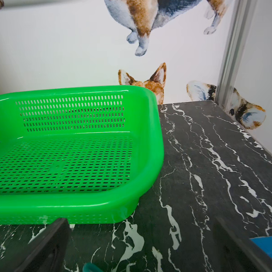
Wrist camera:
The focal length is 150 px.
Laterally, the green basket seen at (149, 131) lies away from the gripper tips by 0.010 m right.
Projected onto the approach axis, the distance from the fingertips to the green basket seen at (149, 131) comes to 0.147 m.
